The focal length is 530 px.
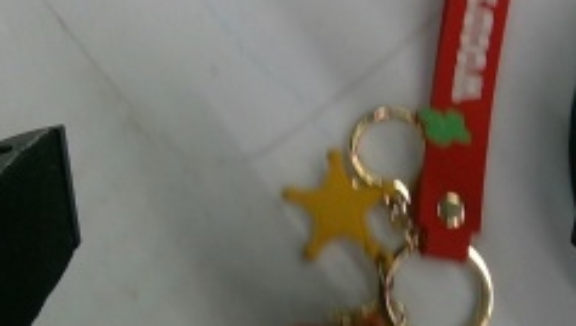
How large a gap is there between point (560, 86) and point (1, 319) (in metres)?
0.147

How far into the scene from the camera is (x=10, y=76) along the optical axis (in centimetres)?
15.4

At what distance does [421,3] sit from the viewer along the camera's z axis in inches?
6.07

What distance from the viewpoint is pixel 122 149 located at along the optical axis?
0.494 ft

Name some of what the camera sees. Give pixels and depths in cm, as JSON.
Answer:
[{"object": "red keychain", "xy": [467, 76], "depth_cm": 14.4}]

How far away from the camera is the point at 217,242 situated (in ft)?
0.482

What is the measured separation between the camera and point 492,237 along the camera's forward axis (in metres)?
0.146

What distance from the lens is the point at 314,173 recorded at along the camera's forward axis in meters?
0.149

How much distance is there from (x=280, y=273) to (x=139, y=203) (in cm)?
4.4

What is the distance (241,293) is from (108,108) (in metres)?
0.065

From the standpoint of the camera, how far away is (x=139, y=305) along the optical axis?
5.72 inches

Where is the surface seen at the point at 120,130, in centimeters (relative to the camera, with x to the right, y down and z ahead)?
(-4.9, -1.0, 15.1)

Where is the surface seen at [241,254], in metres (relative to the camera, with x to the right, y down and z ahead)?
(-0.013, 0.025, 0.146)

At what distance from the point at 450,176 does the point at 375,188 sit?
2.0cm

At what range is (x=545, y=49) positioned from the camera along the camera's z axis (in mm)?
152
